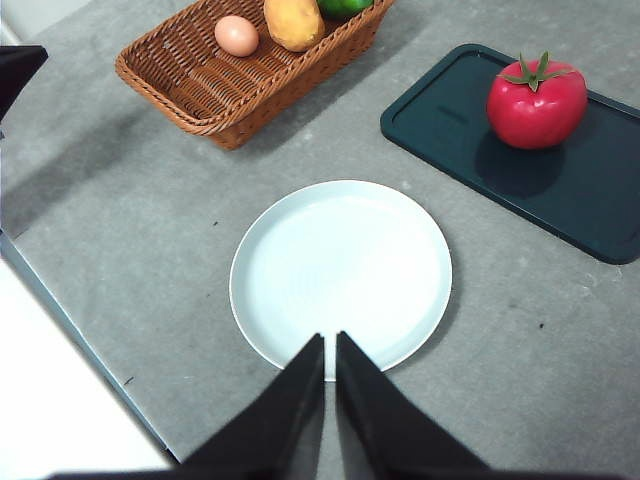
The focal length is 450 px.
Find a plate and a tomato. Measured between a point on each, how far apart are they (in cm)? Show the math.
Plate: pixel (340, 271), depth ≈ 39.0 cm
Tomato: pixel (537, 103), depth ≈ 37.6 cm
Difference in the image plane ≈ 21.5 cm
Depth difference = 39.0 − 37.6 = 1.4 cm
Total distance = √(difference in the image plane² + depth difference²) = √(21.5² + 1.4²) = 21.5 cm
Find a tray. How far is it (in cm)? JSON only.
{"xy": [560, 191], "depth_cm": 39.7}
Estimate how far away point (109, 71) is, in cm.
59.7
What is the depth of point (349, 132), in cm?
47.7
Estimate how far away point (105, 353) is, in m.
0.384
